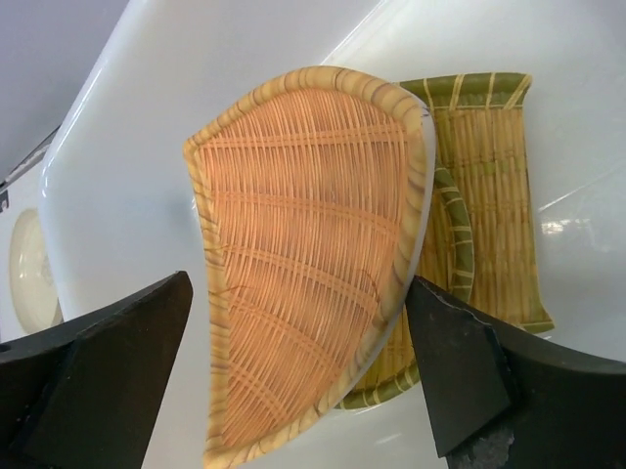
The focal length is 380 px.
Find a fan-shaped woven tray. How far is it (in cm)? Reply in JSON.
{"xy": [313, 244], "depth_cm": 21.6}
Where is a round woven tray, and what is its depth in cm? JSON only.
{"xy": [456, 244], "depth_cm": 19.2}
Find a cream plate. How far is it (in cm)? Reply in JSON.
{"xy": [30, 264], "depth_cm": 62.8}
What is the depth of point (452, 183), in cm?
19.4
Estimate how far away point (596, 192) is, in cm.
19.2
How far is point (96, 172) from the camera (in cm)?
30.3
